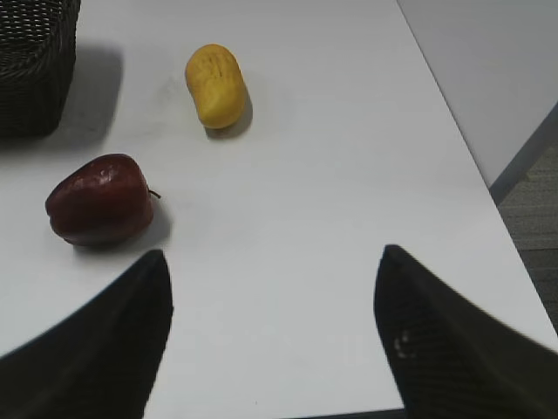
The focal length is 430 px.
Q: Need depth of the point at (493, 215) from the camera. Tell me briefly.
A: 422 mm.
Q: Need depth of the point at (329, 283) from the camera. Tell me briefly.
A: 374 mm.
Q: Need depth of the red apple at (100, 200) from the camera. Tell me briefly.
A: 353 mm.
Q: Need depth of the orange-yellow oval fruit at (216, 85) from the camera. Tell me briefly.
A: 470 mm.
